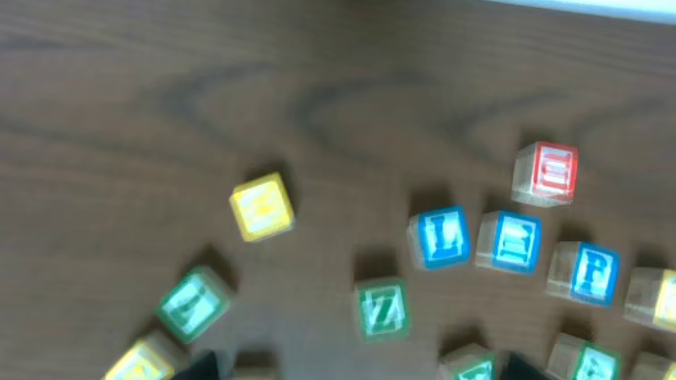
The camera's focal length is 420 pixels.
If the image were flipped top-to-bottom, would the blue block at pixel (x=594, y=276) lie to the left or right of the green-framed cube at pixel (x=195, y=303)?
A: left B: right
B
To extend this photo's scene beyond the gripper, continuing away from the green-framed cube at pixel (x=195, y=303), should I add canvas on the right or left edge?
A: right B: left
A
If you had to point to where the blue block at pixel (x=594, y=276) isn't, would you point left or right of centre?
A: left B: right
A
